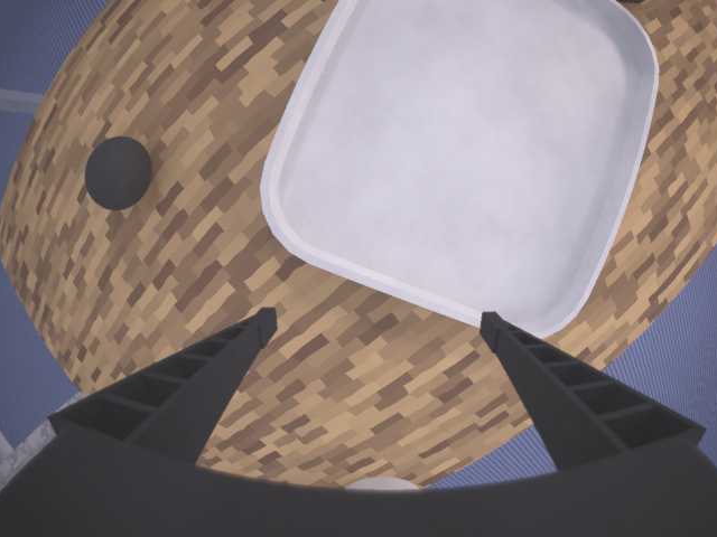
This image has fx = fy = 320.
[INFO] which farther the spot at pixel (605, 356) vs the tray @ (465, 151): spot at pixel (605, 356)
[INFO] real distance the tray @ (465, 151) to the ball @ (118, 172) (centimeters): 23.9
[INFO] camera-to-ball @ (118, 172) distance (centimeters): 17.1
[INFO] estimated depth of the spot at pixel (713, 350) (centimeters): 84.9
